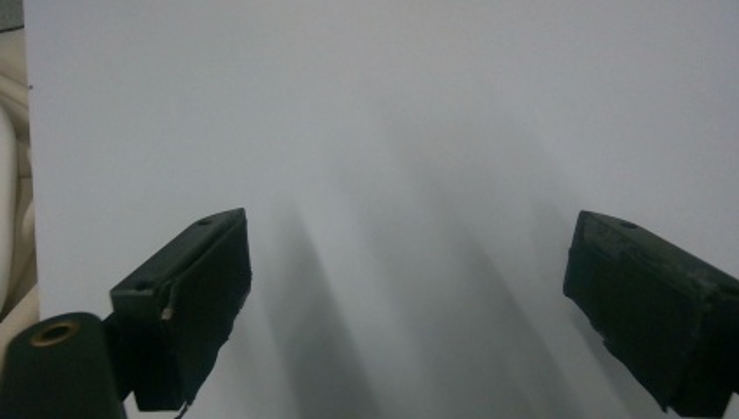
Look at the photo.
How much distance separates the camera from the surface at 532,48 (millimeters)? Around 166 millimeters
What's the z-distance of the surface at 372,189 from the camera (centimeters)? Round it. Around 14 centimeters
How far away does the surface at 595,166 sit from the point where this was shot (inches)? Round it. Around 5 inches
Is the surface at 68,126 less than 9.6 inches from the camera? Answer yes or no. Yes
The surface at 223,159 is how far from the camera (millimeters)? Around 145 millimeters
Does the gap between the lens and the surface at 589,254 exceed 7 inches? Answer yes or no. No
